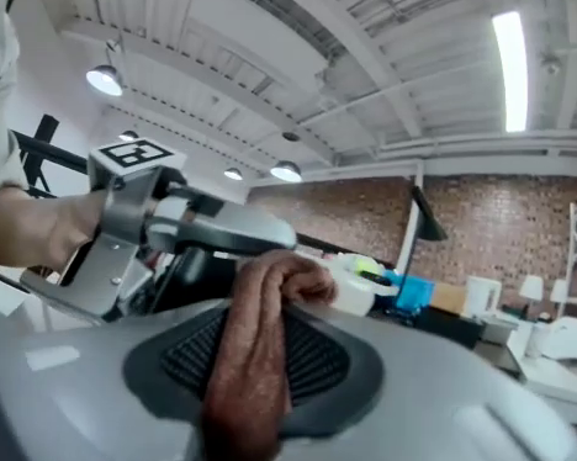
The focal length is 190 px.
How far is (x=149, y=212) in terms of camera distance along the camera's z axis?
9.9 cm

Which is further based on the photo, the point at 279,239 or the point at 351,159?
the point at 351,159

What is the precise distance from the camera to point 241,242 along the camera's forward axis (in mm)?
118

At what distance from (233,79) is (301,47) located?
1368 mm

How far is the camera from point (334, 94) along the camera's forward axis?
1.967 meters

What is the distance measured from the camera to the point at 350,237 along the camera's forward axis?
3132 mm

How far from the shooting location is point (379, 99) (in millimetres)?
1915

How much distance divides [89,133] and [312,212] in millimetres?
6225

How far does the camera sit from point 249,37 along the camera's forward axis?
4.112ft

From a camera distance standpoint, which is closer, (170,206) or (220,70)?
(170,206)

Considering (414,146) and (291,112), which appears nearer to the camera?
(414,146)

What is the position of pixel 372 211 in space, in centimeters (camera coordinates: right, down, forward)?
(135.6, -28.6, 292.4)

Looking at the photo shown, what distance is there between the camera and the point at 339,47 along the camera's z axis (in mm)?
1394

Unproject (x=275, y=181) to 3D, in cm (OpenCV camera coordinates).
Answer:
(-35.5, -140.5, 525.1)

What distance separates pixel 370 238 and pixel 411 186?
3.190ft

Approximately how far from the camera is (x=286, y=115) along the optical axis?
111.90 inches

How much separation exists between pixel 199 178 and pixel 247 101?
10.609ft

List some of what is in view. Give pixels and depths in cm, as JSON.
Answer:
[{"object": "rust-brown cloth", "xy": [250, 363], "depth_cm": 9.2}]
